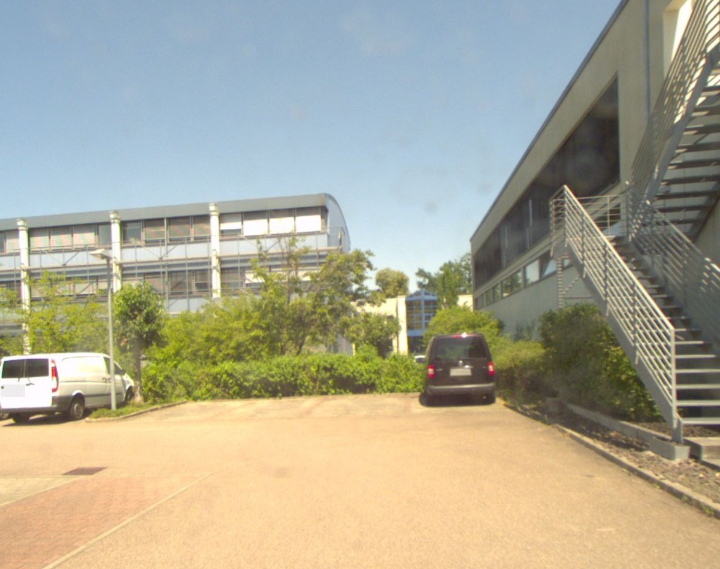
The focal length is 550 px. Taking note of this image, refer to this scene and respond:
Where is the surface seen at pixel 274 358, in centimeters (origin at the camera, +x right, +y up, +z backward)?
(-313, -265, -1897)

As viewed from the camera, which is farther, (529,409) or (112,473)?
(529,409)

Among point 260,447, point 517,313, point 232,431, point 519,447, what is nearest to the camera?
point 519,447

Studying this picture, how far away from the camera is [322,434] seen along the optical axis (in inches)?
434

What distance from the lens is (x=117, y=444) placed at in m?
10.6

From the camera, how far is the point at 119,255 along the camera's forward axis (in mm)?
30760

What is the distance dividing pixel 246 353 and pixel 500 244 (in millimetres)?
18366

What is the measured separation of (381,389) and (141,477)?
10.9 meters

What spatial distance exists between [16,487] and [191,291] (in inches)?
908

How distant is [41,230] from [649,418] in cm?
3388

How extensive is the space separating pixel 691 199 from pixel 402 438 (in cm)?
697

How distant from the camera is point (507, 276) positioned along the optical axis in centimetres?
2902

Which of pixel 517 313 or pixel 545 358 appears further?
pixel 517 313

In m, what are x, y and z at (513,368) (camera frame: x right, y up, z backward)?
(3.80, -2.15, -13.99)

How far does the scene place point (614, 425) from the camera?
944 centimetres

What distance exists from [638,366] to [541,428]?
11.2 ft

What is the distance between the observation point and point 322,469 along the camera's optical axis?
789 centimetres

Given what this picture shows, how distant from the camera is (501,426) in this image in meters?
11.2

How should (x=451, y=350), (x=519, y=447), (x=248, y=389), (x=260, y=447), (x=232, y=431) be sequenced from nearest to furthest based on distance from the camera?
(x=519, y=447) → (x=260, y=447) → (x=232, y=431) → (x=451, y=350) → (x=248, y=389)

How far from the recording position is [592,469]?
7443mm

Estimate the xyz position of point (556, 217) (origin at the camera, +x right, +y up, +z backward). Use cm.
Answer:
(390, 128, -1173)

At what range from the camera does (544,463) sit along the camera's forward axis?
25.7ft

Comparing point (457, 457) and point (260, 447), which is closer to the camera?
point (457, 457)
